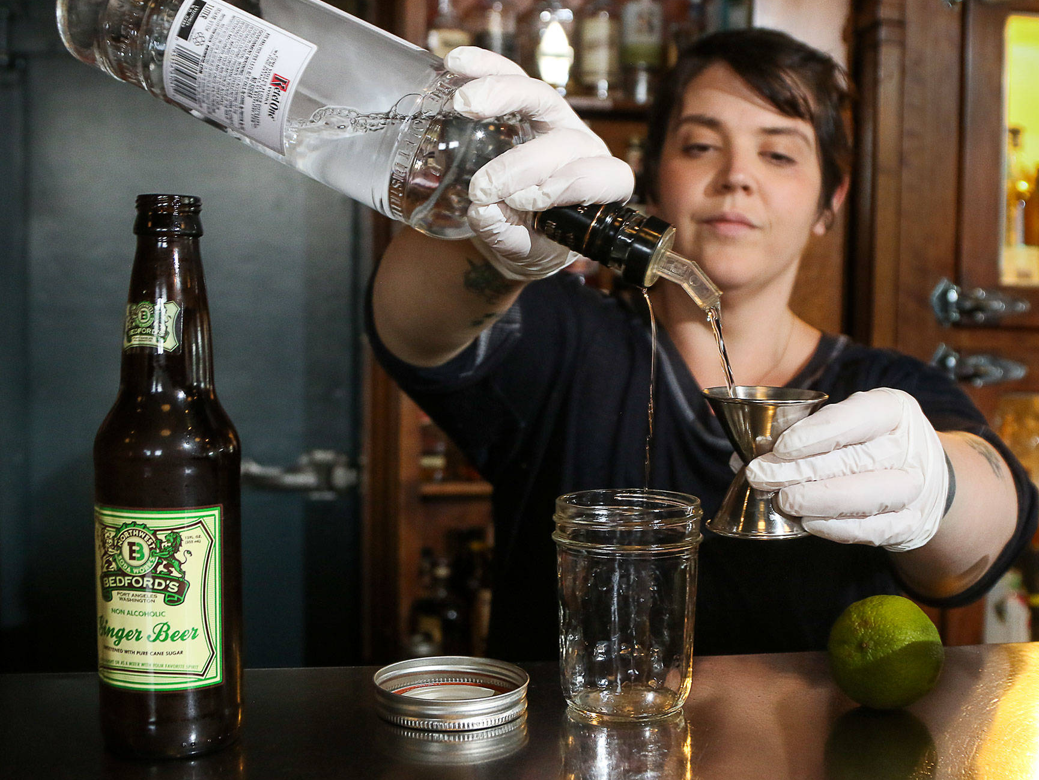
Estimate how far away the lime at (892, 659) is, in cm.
83.2
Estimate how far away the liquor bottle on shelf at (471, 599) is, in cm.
231.4
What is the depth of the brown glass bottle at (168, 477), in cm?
70.4
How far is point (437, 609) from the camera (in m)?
2.258
